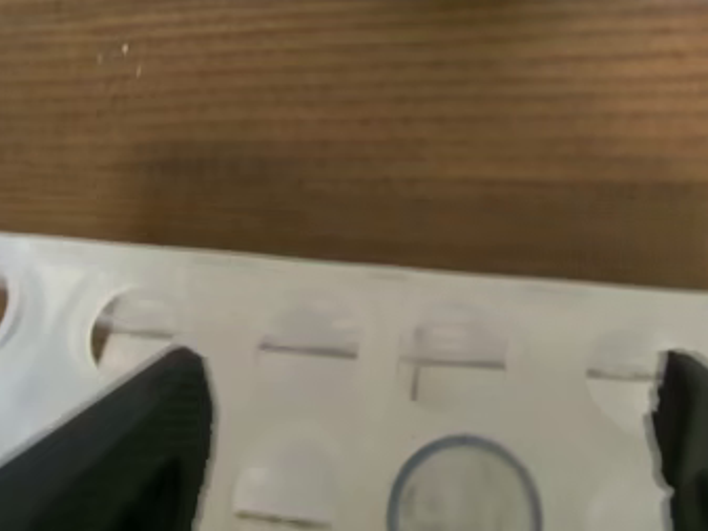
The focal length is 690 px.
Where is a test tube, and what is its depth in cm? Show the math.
Pixel: (465, 496)
Endpoints: (391, 493), (534, 493)
Apparent size = 534 − 391 = 143 px
Physical size ≈ 2.4 cm
Distance = focal length × physical size ÷ apparent size = 690 × 2.4 ÷ 143 = 11.6 cm
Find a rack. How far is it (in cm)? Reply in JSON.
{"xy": [391, 343], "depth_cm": 12.4}
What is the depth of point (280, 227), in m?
0.227
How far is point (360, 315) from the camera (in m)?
0.126
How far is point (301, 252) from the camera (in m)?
0.224
